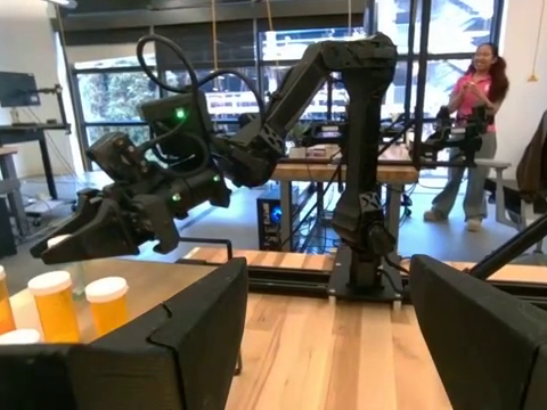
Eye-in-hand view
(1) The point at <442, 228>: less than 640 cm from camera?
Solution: Yes.
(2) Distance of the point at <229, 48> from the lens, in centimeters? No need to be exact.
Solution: 424
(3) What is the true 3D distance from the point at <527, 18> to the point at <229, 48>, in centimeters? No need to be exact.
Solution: 309
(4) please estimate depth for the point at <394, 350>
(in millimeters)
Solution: 497
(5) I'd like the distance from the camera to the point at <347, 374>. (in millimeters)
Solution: 459
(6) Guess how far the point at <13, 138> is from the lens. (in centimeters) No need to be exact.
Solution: 348
